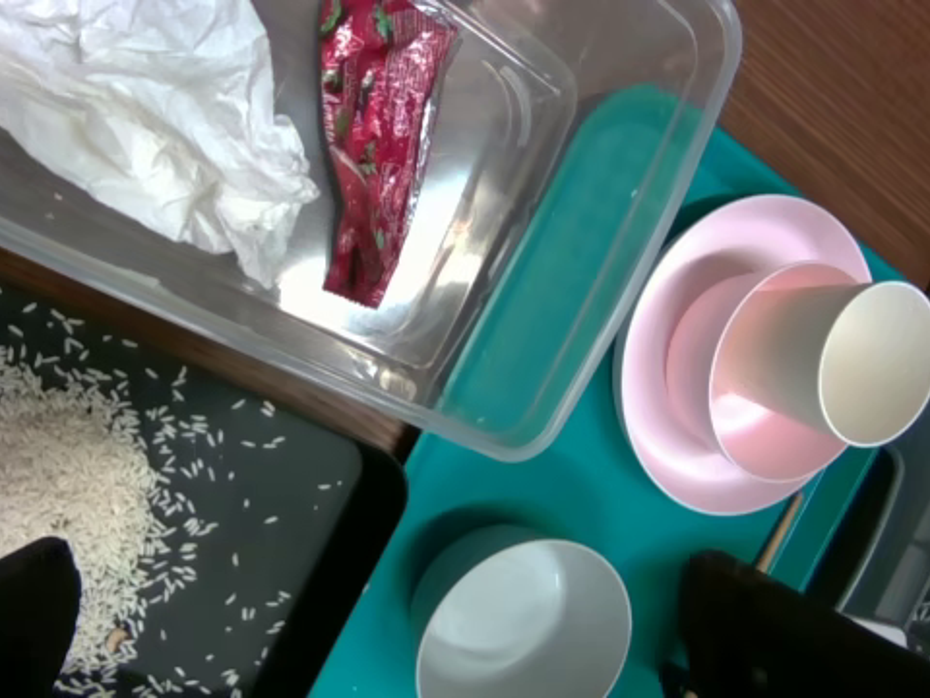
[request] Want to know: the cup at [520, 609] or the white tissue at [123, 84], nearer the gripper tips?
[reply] The white tissue.
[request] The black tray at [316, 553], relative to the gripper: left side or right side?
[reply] Left.
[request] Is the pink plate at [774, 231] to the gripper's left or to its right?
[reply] Right.
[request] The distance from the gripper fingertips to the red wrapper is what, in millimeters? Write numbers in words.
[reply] Two hundred twenty-five millimetres.
